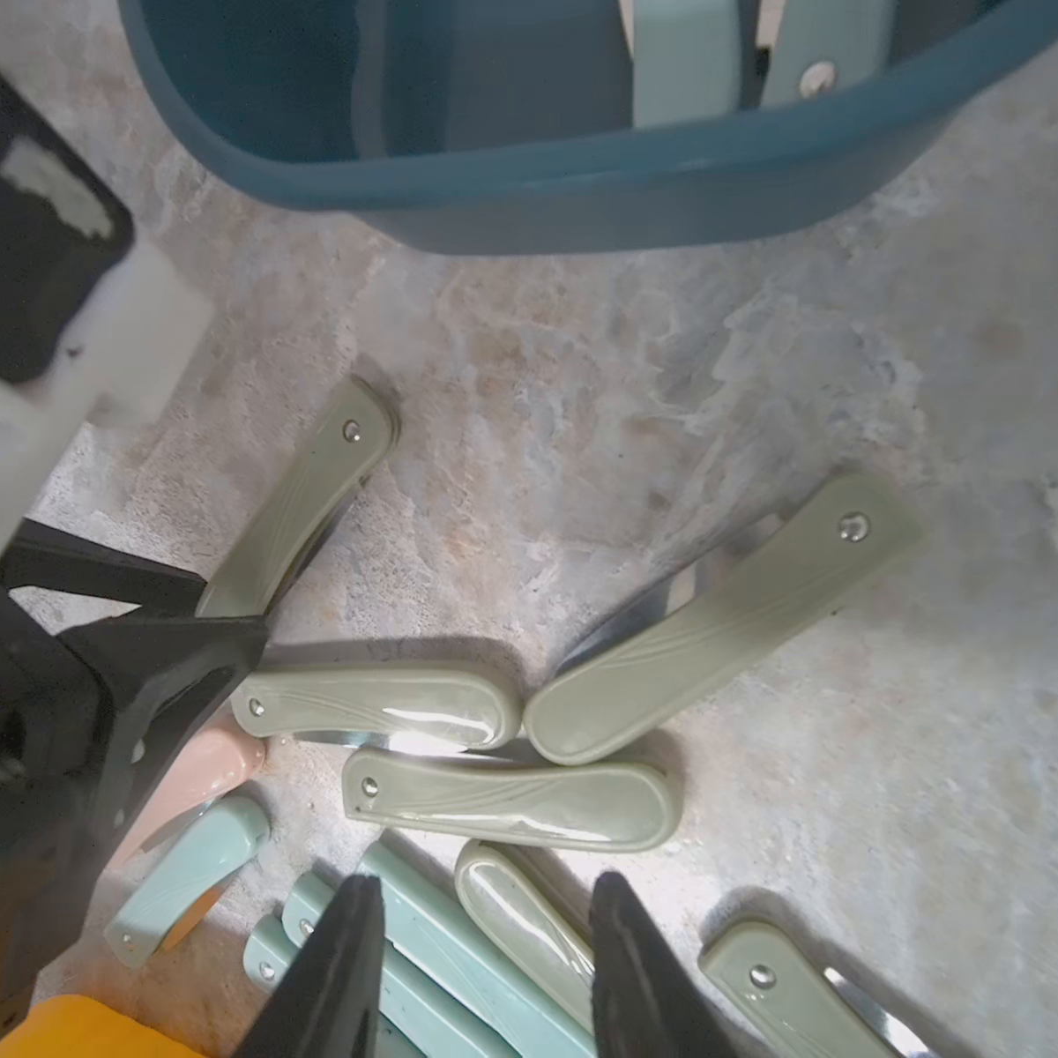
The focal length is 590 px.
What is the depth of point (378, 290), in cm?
17.4
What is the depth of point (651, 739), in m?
0.16
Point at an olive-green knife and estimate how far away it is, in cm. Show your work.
Position in the image: (768, 582)
Edges: (530, 740), (900, 496)
Size in the image = sqrt((900 - 530)**2 + (740 - 496)**2) = 443 px
Actual size ~ 10.4 cm
Depth = focal length * actual size / size in the image = 590 * 10.4 / 443 = 13.9 cm
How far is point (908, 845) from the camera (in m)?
0.14
